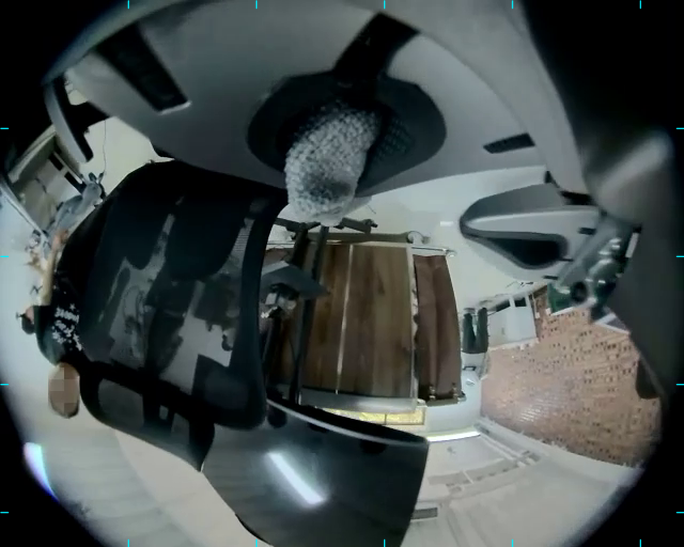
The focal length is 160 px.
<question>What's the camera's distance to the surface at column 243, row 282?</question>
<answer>That's 9.3 in.</answer>
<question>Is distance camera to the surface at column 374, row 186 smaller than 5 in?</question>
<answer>Yes.</answer>
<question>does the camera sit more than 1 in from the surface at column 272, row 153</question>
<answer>Yes.</answer>
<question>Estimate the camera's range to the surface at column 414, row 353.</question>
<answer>27.6 in, roughly.</answer>
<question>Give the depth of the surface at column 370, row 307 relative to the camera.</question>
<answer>Somewhere near 32.0 in.</answer>
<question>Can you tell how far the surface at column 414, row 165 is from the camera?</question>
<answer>About 2.4 in from the camera.</answer>
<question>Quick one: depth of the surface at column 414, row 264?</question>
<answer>Approximately 36.1 in.</answer>
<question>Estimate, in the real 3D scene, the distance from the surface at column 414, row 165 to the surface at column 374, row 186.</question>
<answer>Estimated: 1.1 in.</answer>
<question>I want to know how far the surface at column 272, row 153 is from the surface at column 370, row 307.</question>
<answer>~31.7 in</answer>
